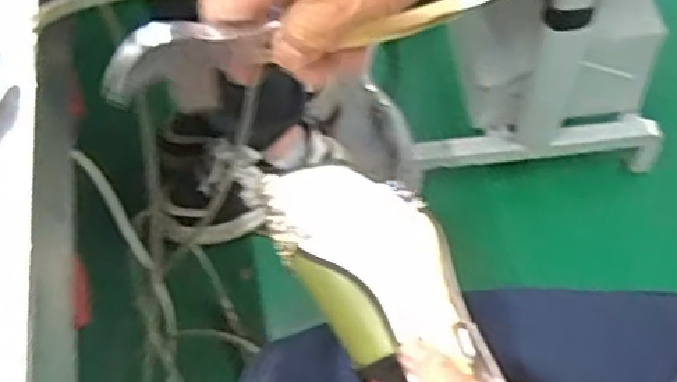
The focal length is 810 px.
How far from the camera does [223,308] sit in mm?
1119

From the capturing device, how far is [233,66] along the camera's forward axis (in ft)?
1.24

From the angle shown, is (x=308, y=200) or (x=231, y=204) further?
(x=231, y=204)

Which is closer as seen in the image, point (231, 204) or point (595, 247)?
point (231, 204)

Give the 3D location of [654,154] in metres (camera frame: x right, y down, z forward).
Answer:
(0.485, -0.057, 1.232)

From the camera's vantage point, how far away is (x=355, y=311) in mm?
462

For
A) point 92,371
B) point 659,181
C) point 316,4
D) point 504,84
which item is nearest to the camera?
point 316,4

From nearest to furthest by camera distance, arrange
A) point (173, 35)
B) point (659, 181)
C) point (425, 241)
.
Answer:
point (173, 35) < point (425, 241) < point (659, 181)

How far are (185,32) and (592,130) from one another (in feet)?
3.05

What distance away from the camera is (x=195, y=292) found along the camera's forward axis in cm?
112.1

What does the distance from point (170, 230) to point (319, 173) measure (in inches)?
26.93

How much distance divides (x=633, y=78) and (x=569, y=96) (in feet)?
0.30

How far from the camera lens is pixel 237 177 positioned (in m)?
1.16

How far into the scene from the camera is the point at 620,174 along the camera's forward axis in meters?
1.26

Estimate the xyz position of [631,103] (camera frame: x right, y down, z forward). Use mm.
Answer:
(425, -126, 1161)

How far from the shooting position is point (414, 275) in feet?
1.54

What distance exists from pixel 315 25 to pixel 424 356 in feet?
0.65

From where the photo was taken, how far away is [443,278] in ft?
1.52

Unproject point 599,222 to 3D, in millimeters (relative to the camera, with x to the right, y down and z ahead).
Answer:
(419, 50, 1286)

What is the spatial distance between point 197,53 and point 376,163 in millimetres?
868

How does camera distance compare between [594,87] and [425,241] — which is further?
[594,87]

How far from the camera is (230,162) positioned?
114.8cm

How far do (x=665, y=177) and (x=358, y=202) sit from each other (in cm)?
91.8
